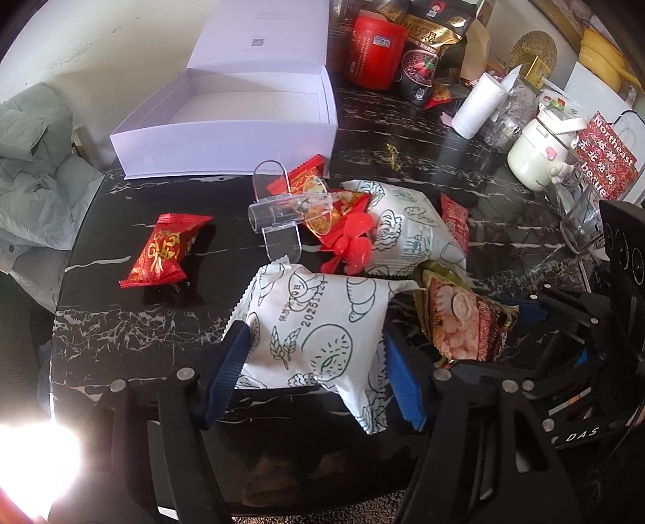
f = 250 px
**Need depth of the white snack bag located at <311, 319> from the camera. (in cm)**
10.4

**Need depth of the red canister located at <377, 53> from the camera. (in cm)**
32.3

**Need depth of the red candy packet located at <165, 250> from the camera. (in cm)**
14.1

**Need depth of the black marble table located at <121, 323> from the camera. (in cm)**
13.5

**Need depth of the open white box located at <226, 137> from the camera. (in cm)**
18.3

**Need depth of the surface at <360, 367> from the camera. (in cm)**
9.8

